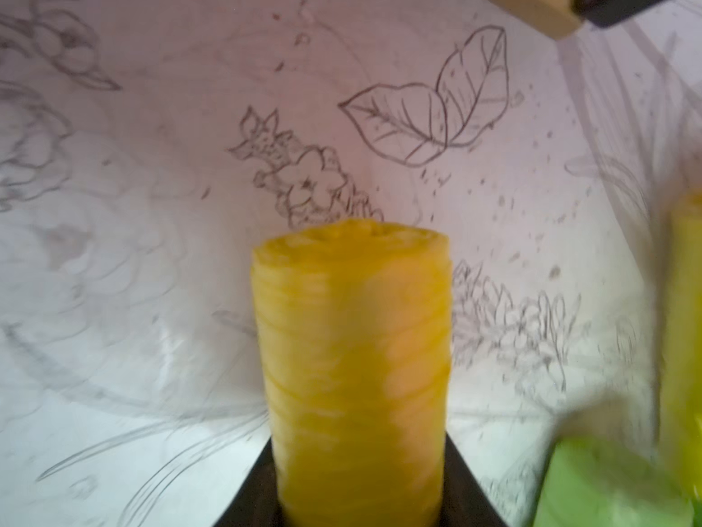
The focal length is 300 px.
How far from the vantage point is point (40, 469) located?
3.97 inches

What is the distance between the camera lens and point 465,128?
0.112 metres

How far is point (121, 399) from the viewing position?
0.335ft

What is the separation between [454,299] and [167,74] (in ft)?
0.398

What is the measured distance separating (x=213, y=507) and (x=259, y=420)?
0.119 ft

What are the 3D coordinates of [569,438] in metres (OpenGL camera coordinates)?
(0.119, -0.089, -0.162)

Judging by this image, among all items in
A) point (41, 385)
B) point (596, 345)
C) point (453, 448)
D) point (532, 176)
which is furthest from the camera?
point (596, 345)

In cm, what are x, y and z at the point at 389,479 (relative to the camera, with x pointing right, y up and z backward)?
(0.7, -3.6, -5.5)

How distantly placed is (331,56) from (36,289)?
0.357ft

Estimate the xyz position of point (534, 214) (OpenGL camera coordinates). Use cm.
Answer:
(7.9, 2.0, -12.8)

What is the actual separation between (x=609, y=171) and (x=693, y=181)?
0.194ft

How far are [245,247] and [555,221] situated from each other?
0.424ft

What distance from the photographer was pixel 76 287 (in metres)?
0.093

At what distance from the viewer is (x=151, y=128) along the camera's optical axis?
0.089 meters

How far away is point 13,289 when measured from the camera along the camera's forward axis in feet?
0.293

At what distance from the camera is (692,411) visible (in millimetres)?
136

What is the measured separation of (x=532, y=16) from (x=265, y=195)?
0.114 m

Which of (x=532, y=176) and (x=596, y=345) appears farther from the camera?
(x=596, y=345)

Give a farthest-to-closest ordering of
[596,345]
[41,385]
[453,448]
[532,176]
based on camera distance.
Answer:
[596,345], [532,176], [41,385], [453,448]

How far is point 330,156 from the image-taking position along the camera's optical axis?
103 millimetres

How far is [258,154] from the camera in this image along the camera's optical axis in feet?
0.319

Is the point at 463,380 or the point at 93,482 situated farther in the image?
the point at 463,380

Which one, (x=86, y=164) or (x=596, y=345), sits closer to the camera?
(x=86, y=164)
